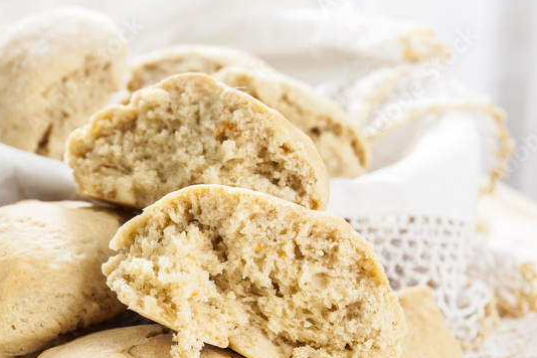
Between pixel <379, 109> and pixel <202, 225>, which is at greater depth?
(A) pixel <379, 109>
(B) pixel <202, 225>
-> A
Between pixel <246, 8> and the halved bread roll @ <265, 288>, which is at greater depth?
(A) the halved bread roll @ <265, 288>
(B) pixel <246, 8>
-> B
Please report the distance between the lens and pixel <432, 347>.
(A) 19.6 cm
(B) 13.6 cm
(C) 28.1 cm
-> C
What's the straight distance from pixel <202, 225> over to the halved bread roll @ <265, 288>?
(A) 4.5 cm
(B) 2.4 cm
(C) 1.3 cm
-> B
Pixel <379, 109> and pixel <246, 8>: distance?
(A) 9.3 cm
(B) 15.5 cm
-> A
